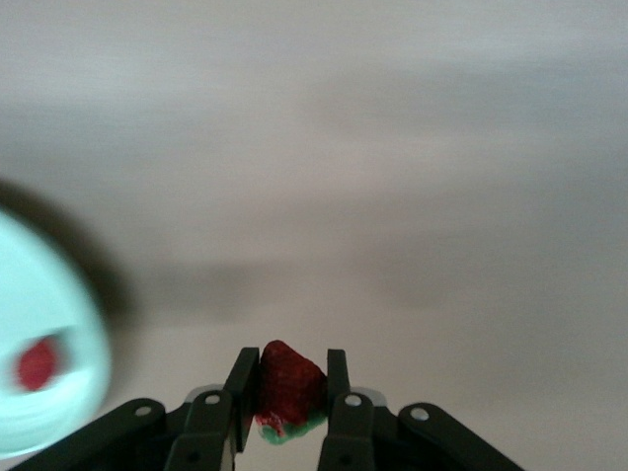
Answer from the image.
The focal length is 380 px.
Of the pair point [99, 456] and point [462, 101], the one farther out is point [462, 101].
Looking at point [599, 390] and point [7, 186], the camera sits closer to point [7, 186].
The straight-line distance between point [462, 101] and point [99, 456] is 21.9 centimetres.
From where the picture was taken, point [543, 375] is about 27.3 centimetres away.
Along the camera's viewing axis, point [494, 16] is 19.5 centimetres out.
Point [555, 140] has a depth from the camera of 21.7 centimetres.
